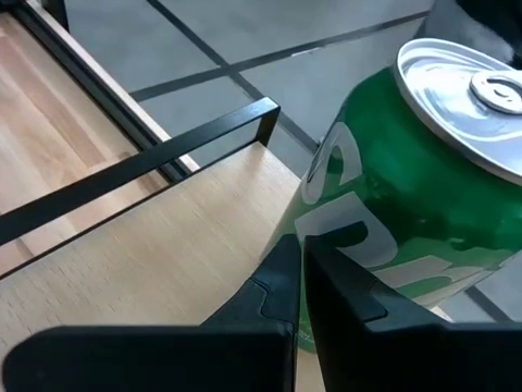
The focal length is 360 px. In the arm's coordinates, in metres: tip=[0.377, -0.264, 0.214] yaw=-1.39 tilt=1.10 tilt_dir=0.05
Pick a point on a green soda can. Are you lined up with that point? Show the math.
Green soda can: pixel (440, 207)
Going straight down, the gripper lands: below the image
Offset right in the image ~ 0.020 m
Offset up in the image ~ -0.006 m (as if seen from straight overhead; perspective puts the point's pixel above the landing spot)
Image right, in the arm's axes = (cos(yaw), sin(yaw)) = (cos(-1.39), sin(-1.39)) = (0.180, -0.984)
Image up, in the arm's axes = (-sin(yaw), cos(yaw)) = (0.984, 0.180)
Move = offset right * image right + offset up * image up = 0.020 * (0.180, -0.984) + (-0.006) * (0.984, 0.180) = (-0.002, -0.021) m
Target = tip + move = (0.377, -0.264) + (-0.002, -0.021) = (0.375, -0.285) m
Distance to move = sqrt((-0.002)**2 + (-0.021)**2) = 0.021 m
Lined up (within 0.02 m)? 0.021 >= 0.02, so no
